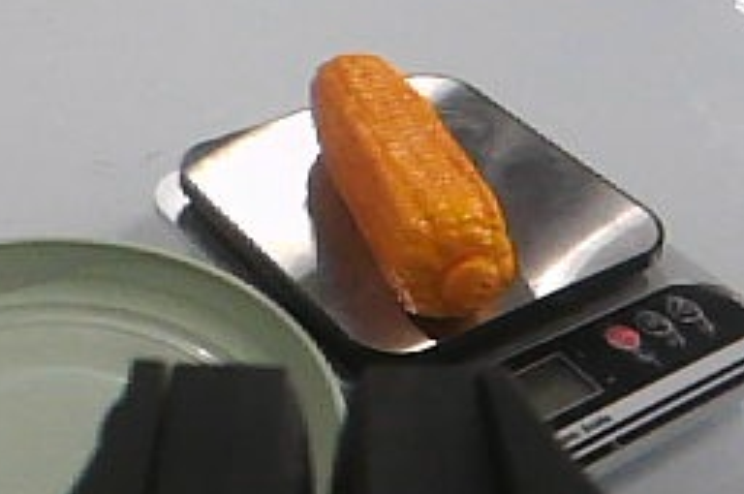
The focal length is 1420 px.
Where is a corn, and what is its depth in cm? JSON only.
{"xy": [425, 210], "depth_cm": 44.2}
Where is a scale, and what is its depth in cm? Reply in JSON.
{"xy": [620, 338], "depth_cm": 47.4}
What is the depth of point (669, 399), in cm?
45.2
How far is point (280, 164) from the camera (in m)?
0.529
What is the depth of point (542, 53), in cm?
69.3
